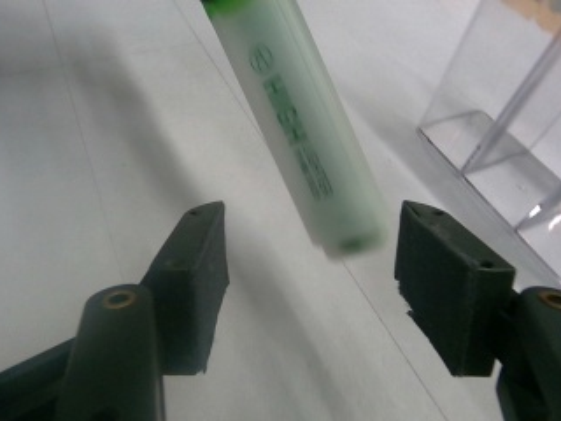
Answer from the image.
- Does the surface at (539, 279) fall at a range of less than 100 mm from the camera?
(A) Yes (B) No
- (B)
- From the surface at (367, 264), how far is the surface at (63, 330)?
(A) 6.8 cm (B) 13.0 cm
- (B)
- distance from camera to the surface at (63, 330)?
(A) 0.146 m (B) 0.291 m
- (A)
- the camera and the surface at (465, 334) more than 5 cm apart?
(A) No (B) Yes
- (B)
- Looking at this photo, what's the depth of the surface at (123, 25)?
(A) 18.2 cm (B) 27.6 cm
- (B)
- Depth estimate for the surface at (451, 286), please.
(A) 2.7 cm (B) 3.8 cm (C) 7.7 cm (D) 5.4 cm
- (C)
